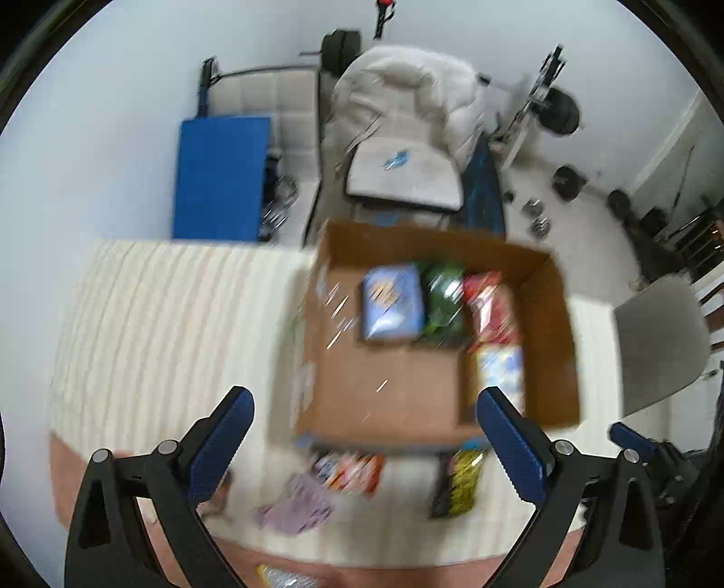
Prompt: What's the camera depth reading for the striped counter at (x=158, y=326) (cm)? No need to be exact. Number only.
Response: 36

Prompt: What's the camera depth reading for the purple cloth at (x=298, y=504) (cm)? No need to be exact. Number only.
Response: 26

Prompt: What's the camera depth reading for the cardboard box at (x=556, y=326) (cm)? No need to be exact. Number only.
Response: 32

